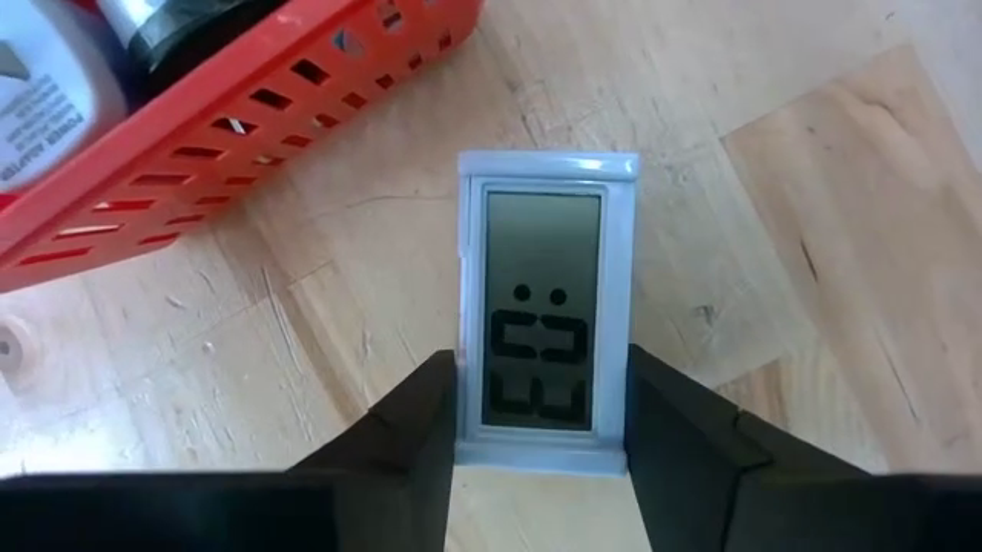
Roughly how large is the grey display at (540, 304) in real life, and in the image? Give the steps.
True span ≈ 4.0 cm
Endpoints: (537, 427), (544, 196)
Apparent span = sqrt((544 - 537)^2 + (427 - 196)^2) = 231 px
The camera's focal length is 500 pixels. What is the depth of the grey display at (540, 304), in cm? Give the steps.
Depth = focal length * true span / apparent span = 500 * 4.0 / 231 = 8.7 cm
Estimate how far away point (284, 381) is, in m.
0.15
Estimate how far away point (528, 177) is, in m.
0.08
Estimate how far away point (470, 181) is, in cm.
8.5
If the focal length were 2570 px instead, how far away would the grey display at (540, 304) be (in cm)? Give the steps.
Depth = focal length * true span / apparent span = 2570 * 4.0 / 231 = 44.5 cm
